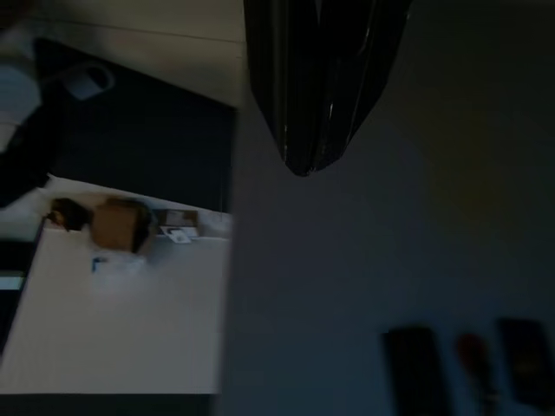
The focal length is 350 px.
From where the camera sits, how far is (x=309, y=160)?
99 millimetres

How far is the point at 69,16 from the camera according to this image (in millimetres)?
918

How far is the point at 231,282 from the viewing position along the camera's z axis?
0.45m

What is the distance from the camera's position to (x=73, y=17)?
920 mm

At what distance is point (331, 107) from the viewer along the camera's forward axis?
2.94 inches
